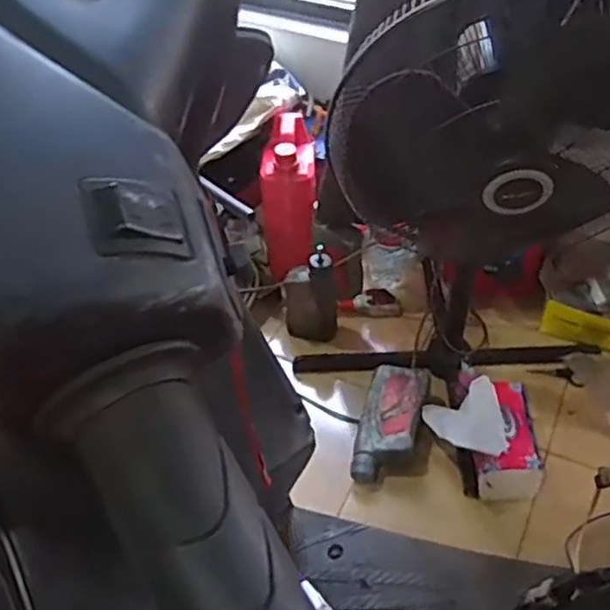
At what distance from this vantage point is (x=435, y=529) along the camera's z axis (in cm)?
110.7

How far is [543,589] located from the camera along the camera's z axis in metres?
0.610

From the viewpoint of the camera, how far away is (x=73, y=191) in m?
0.173

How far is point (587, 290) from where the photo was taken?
1372 millimetres

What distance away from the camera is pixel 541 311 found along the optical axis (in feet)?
4.786

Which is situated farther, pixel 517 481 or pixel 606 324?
pixel 606 324

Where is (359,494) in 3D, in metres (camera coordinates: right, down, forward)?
(0.098, 0.332, 1.177)

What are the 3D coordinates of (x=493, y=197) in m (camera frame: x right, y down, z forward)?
(0.225, -0.126, 0.780)

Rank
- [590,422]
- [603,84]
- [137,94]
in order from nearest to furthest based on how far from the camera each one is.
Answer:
[137,94] → [603,84] → [590,422]

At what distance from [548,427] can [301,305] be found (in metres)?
0.532

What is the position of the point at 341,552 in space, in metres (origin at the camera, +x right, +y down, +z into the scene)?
(0.050, 0.317, 0.865)

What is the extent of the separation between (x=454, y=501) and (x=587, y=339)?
0.467 metres

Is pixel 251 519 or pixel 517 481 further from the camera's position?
pixel 517 481

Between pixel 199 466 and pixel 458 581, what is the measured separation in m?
0.714

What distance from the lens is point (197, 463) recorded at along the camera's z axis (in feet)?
0.577

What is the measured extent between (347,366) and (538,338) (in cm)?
41.8

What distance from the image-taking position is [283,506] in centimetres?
90.8

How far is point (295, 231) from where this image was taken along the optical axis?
4.611 feet

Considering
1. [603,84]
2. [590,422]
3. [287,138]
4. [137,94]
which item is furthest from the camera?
[287,138]

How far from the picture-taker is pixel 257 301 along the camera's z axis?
56.31 inches

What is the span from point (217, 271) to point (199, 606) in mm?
85

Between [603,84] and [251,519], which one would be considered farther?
[603,84]

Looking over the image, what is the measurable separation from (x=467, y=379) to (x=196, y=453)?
1.074 metres
